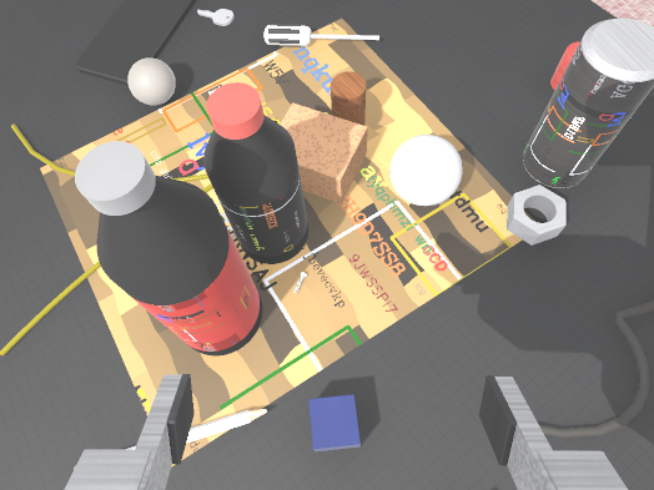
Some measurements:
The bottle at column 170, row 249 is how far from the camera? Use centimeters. 24.3cm.
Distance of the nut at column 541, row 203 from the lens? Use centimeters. 41.3cm.
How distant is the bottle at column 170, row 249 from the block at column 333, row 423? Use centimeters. 16.3cm.
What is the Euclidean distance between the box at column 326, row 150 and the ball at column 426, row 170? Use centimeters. 8.1cm.
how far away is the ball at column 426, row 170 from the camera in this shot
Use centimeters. 38.1cm.
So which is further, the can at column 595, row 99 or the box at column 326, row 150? The box.
